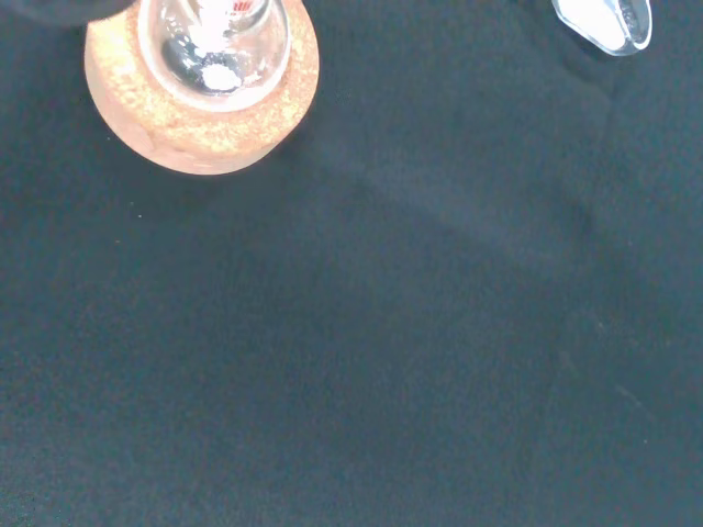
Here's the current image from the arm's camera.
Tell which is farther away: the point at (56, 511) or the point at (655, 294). The point at (655, 294).
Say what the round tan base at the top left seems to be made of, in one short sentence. The round base seems to be made of cork.
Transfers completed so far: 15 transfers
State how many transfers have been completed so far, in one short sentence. 15 transfers have been completed so far.
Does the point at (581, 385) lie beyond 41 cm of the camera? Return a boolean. False
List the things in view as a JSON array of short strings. ["clear rounded glass vessel", "round tan stand", "clear shiny object with a rounded end", "dark cloth surface", "dark object at the top left edge"]
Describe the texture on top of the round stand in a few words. speckled and grainy
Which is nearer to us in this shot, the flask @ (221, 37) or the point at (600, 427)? The flask @ (221, 37).
